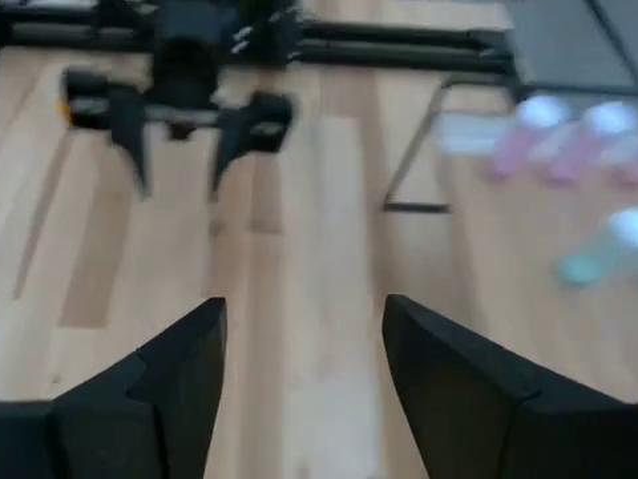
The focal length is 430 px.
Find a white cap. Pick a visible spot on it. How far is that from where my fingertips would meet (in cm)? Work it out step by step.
Where the fingertips would meet: at (308, 314), depth ≈ 10.9 cm
White cap: at (542, 111), depth ≈ 29.3 cm
Ahead = object depth - fingertip depth = 29.3 - 10.9 = 18.4 cm
Right of the fingertips ≈ 17.9 cm
Down from the fingertips ≈ -10.8 cm
Total distance = √(ahead² + right² + down²) = √(18.4² + 17.9² + (-10.8)²) = 27.8 cm
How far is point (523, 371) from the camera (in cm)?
6.6
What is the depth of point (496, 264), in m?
0.30
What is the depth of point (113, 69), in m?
0.60
